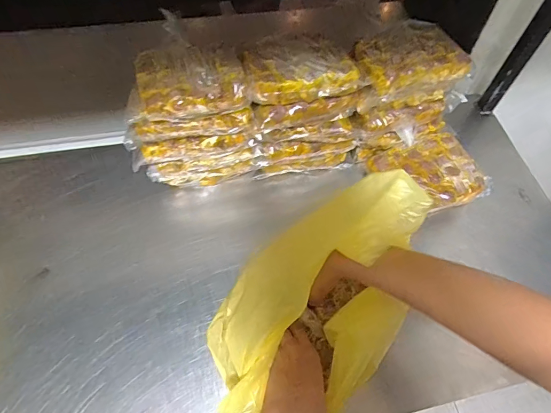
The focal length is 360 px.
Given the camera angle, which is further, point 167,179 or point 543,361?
point 167,179

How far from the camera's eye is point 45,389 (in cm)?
44.8

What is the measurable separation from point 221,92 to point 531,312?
39.3cm

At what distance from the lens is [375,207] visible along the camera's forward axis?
337 mm

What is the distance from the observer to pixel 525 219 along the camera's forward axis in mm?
542

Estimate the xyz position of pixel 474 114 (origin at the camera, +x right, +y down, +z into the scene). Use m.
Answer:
(0.391, -0.180, 0.689)

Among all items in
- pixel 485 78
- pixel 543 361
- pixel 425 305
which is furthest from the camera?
pixel 485 78

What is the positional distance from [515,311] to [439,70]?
35.7 centimetres

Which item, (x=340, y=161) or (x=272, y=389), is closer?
(x=272, y=389)

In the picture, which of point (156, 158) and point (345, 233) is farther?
point (156, 158)

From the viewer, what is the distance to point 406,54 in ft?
1.618

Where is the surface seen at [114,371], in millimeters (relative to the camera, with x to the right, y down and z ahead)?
(-194, 200, 457)

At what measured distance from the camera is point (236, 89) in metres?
0.466

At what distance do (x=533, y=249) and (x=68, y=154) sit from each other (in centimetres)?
75.0

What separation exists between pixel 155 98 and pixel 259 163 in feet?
0.548

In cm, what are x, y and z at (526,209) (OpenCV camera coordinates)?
(40.0, 0.5, 55.5)

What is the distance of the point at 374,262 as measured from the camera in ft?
1.090

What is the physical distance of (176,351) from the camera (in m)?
0.468

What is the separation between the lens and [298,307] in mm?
345

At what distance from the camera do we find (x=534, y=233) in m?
0.526

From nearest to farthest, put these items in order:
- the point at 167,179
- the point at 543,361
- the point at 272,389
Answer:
1. the point at 543,361
2. the point at 272,389
3. the point at 167,179

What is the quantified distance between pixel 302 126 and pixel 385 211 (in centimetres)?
22.7

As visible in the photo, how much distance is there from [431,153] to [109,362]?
0.525 m
